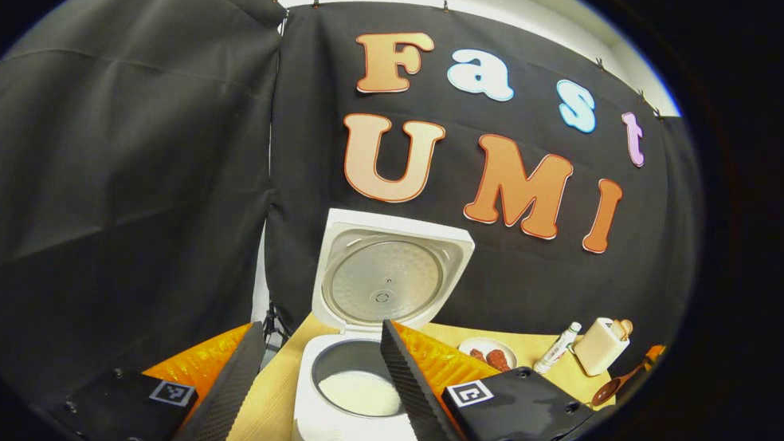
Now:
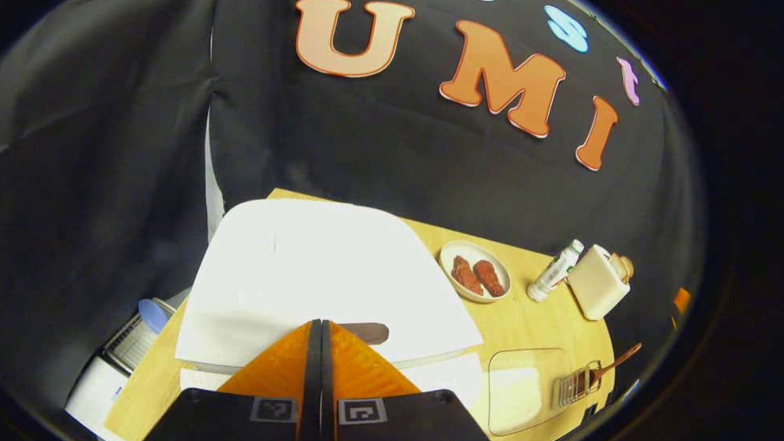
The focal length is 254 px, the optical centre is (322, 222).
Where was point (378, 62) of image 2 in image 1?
[413, 188]
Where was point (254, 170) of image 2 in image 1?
[300, 276]
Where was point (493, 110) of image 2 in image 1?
[508, 223]
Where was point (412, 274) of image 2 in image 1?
hidden
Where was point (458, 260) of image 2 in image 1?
[473, 352]
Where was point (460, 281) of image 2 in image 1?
hidden
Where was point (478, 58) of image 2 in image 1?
[496, 174]
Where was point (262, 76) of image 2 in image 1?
[313, 194]
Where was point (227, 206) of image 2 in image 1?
[272, 301]
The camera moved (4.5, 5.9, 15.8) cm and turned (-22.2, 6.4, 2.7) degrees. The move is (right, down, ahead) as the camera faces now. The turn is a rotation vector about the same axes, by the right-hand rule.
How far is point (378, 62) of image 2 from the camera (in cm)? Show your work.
In image 1: (413, 188)
Lens distortion: too large to triangulate
Estimated depth ≈ 54.0 cm
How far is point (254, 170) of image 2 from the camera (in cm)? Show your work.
In image 1: (300, 276)
Lens distortion: too large to triangulate
Estimated depth ≈ 90.9 cm
